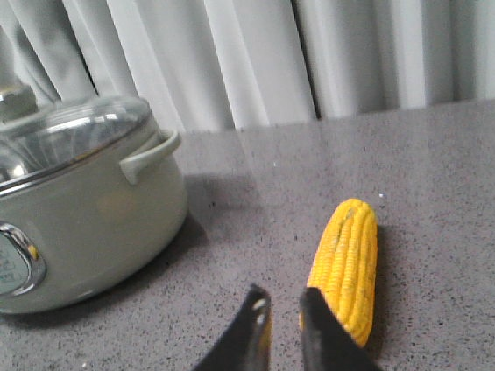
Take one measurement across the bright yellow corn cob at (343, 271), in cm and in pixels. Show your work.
Actual span ≈ 4.6 cm
Opposite edges: (311, 270), (374, 273)
Span in pixels = √((374 - 311)² + (273 - 270)²) = 63 px
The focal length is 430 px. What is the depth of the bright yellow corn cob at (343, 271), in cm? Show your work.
Distance from the camera = focal length · actual span / span in pixels = 430 · 4.6 / 63 = 31.4 cm
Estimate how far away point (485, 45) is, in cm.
60.9
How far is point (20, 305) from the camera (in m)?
0.382
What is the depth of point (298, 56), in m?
0.680
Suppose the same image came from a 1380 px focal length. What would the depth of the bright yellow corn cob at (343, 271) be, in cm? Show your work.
Distance from the camera = focal length · actual span / span in pixels = 1380 · 4.6 / 63 = 100.8 cm
